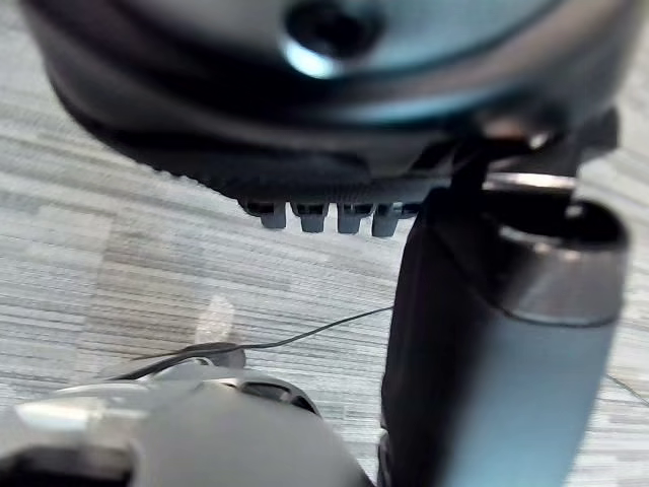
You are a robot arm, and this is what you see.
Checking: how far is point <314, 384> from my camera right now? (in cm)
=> Around 61.6 centimeters.
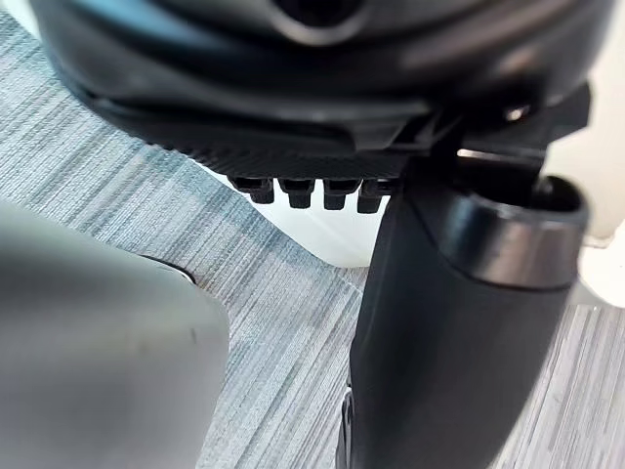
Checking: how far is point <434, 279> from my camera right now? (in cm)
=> Around 4.6 centimeters.
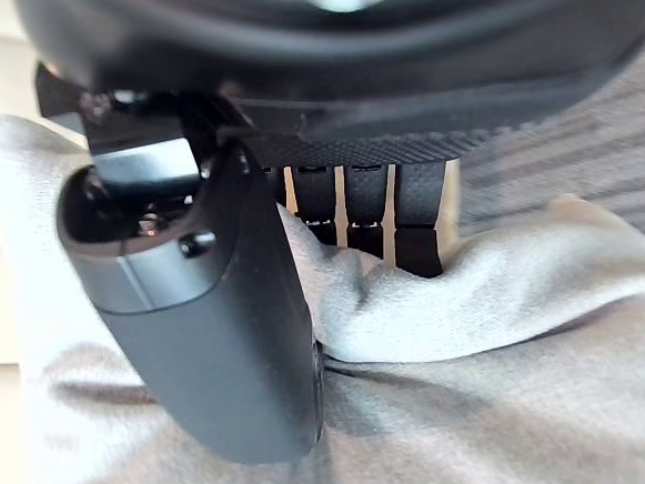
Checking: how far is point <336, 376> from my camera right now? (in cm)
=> Around 10.0 centimeters.
